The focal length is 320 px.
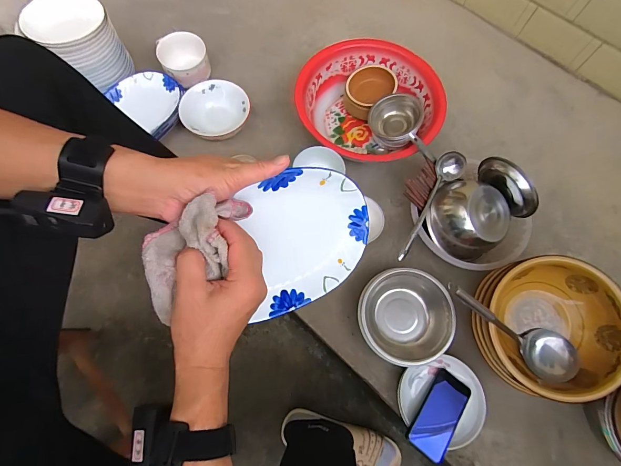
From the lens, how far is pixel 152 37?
3.378 ft

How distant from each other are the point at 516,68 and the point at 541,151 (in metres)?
0.301

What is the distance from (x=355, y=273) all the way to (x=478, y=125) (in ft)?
1.933

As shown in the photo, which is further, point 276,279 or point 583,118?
point 583,118

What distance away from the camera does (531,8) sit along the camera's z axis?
0.989 meters

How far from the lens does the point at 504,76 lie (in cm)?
101.5

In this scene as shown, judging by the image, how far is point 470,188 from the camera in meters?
0.710

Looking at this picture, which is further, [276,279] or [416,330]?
[416,330]

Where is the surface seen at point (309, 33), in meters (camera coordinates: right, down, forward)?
(-0.003, -0.654, 1.066)

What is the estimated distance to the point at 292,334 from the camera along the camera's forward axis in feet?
2.626

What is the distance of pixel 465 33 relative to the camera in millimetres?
1061

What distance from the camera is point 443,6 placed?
1115 mm

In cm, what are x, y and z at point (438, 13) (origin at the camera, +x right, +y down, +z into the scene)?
(43.1, -73.5, 108.9)

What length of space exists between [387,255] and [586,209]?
0.578 m

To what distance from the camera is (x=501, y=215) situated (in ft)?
2.259

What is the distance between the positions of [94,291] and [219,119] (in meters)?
0.545

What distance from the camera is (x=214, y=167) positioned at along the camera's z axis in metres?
0.327

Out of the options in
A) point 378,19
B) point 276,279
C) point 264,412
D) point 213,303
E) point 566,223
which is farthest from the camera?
point 378,19

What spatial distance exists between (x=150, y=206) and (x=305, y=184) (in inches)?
7.56

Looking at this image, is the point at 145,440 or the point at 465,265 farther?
the point at 465,265

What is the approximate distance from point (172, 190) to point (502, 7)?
48.64 inches

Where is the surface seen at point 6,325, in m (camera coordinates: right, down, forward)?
(-0.346, 0.105, 0.368)

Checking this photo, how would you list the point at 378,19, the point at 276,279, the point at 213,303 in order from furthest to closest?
the point at 378,19, the point at 276,279, the point at 213,303
